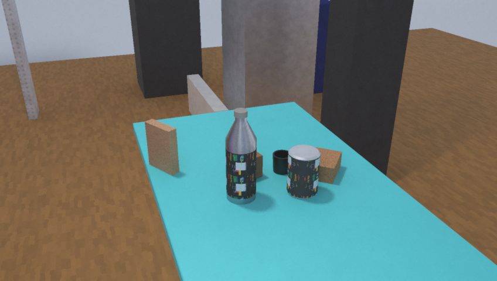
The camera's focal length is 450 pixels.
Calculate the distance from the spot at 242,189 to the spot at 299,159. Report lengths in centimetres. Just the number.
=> 15
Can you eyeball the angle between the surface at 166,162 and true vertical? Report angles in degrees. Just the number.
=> 0
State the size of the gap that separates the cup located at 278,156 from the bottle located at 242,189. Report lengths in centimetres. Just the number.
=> 10
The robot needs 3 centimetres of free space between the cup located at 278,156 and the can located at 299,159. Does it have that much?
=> Yes.
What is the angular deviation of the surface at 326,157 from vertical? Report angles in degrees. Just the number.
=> 90
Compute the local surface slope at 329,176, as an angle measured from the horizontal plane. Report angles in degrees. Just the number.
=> 90
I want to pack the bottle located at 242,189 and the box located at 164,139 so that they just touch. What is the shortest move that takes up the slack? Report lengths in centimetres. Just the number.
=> 16
